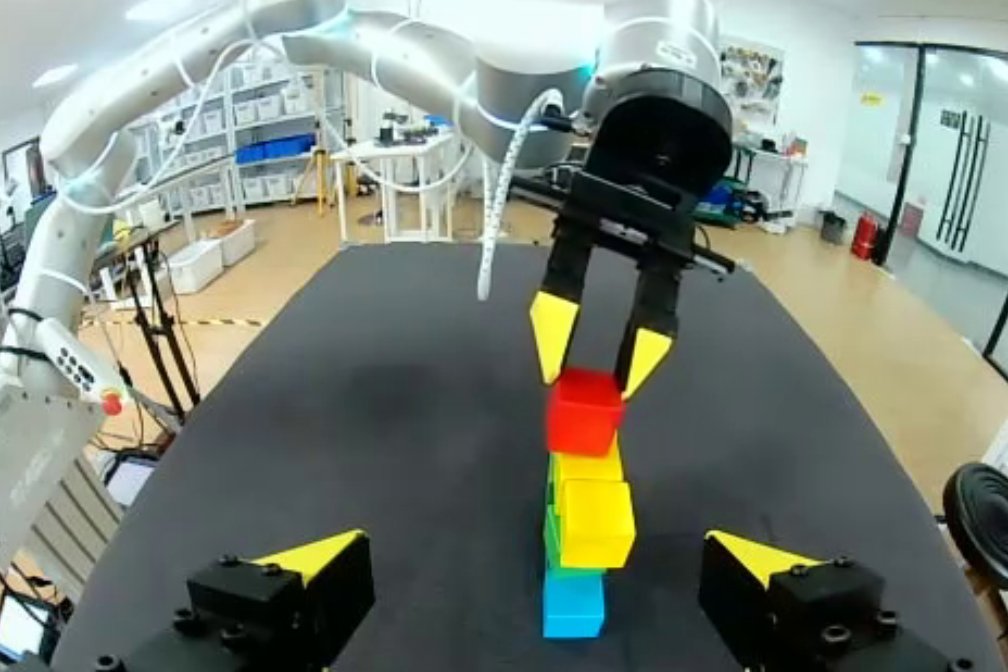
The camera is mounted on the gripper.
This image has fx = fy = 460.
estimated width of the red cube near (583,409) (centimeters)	3
